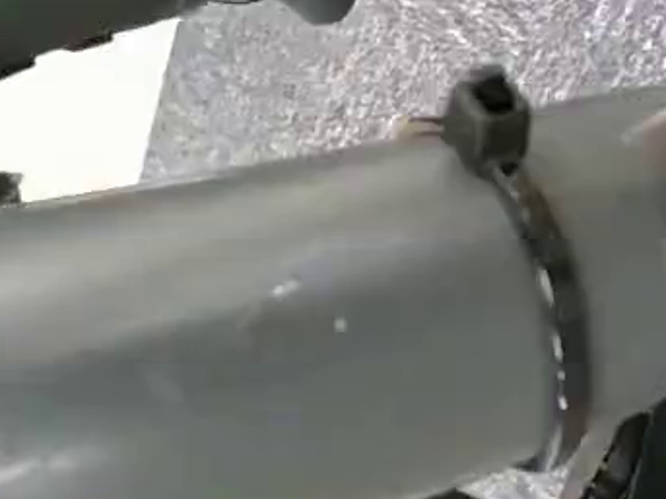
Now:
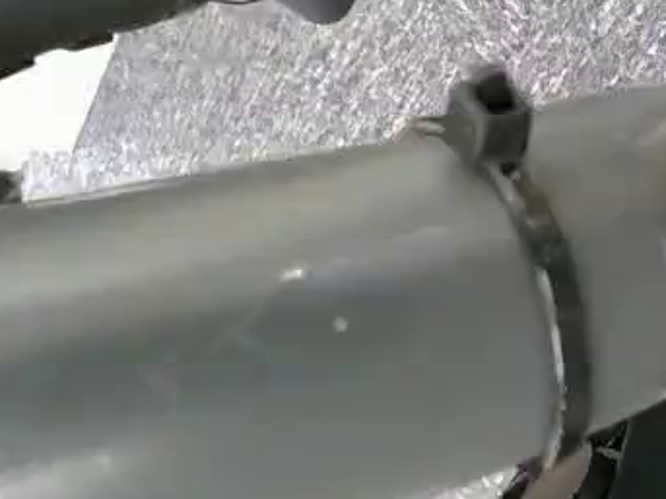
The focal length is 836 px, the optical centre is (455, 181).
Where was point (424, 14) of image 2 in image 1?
[428, 55]
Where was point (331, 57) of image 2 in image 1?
[347, 114]
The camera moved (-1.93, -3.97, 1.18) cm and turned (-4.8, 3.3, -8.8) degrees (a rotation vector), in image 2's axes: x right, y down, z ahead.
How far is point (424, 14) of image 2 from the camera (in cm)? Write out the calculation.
Same point in image 1: (428, 55)
Lens distortion: small
Corrected for the turn = (428, 55) rotated by (4.8, -3.3, 8.8) degrees = (404, -24)
Shift in y = -24 - 14 = -38 px
Pixels from centre = -24 - 181 = -205 px
Depth = (focal length * move down - pixels from centre * move ahead) / shift = (836 * (-3.97) - (-205) * 1.18) / (-38) = (-3318.92 - (-241.9)) / (-38) = -3077.02 / (-38) = 81.0 cm
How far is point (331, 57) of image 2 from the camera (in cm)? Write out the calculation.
Same point in image 1: (347, 114)
Lens distortion: small
Corrected for the turn = (347, 114) rotated by (4.8, -3.3, 8.8) degrees = (314, 22)
Shift in y = 22 - 57 = -35 px
Pixels from centre = 22 - 181 = -159 px
Depth = (focal length * move down - pixels from centre * move ahead) / shift = (836 * (-3.97) - (-159) * 1.18) / (-35) = (-3318.92 - (-187.62)) / (-35) = -3131.3 / (-35) = 89.5 cm
